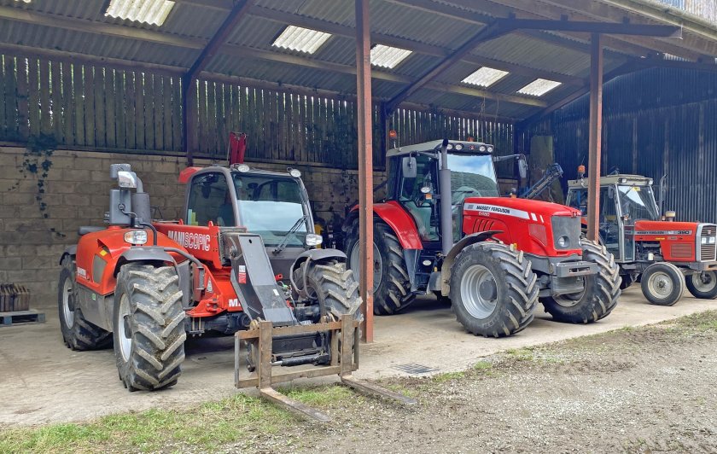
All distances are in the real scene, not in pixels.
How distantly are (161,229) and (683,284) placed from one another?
845cm

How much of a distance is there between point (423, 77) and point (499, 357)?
303 inches

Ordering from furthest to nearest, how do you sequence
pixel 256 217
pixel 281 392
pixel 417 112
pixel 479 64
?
pixel 417 112 → pixel 479 64 → pixel 256 217 → pixel 281 392

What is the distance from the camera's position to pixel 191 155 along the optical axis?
11.5m

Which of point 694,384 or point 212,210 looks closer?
point 694,384

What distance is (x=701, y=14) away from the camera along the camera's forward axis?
45.9 ft

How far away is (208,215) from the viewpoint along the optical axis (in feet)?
21.2

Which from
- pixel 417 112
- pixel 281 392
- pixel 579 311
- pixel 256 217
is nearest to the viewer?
pixel 281 392

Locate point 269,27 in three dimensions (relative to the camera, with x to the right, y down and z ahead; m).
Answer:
(-1.52, -3.40, 10.14)

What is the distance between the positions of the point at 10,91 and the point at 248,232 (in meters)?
6.53

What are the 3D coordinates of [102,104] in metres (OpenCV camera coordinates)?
(-4.63, -2.22, 10.77)

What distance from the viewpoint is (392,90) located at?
1355cm

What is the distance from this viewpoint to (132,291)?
491 cm

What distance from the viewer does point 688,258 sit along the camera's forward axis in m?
10.5

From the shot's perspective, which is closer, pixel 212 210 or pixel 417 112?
pixel 212 210

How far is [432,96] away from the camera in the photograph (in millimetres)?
14398

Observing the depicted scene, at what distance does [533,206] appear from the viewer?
794cm

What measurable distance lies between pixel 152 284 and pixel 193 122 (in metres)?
7.28

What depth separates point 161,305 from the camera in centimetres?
486

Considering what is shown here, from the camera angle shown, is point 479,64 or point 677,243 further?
point 479,64

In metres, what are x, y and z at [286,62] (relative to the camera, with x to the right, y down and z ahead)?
(-1.36, -3.11, 11.25)

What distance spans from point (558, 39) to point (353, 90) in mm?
4440

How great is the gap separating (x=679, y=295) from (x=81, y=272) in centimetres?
915
